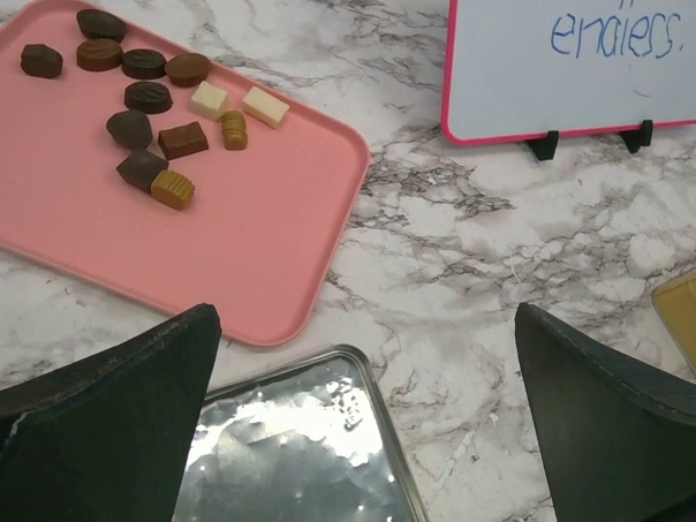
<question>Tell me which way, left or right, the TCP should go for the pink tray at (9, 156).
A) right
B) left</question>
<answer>B</answer>
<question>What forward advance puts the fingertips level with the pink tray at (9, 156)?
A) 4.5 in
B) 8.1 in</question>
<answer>B</answer>
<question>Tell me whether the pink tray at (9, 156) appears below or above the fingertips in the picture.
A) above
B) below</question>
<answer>A</answer>
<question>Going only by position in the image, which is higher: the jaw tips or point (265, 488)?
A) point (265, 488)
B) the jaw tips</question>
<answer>B</answer>
